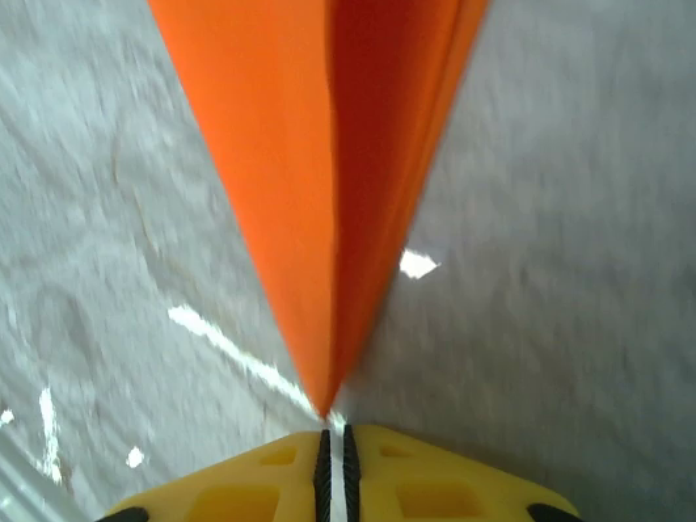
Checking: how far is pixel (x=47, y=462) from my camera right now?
Approx. 17.6 centimeters.
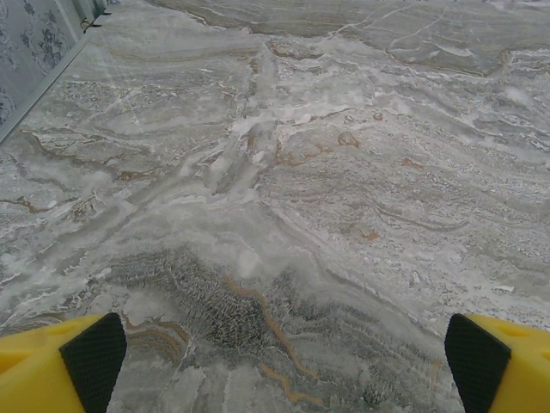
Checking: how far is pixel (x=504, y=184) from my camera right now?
Approx. 19.9 centimeters.
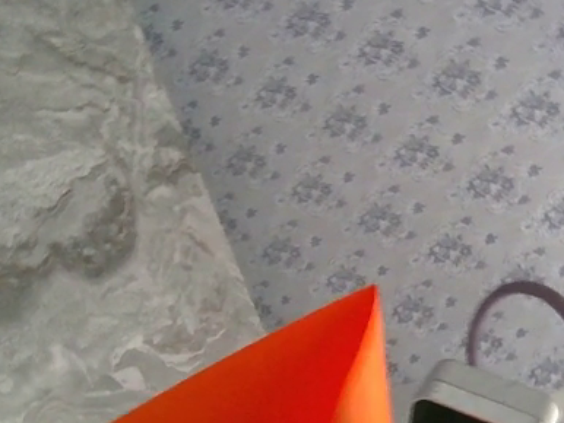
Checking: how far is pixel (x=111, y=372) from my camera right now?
Approx. 44.4 centimeters.
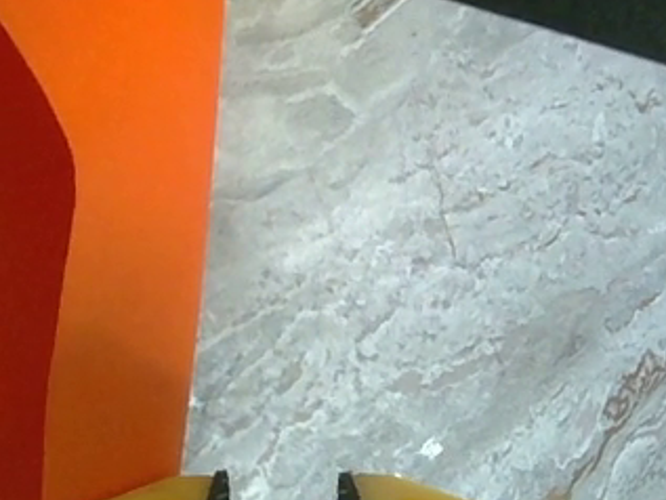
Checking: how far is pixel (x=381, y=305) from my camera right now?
Approx. 13.1 centimeters.
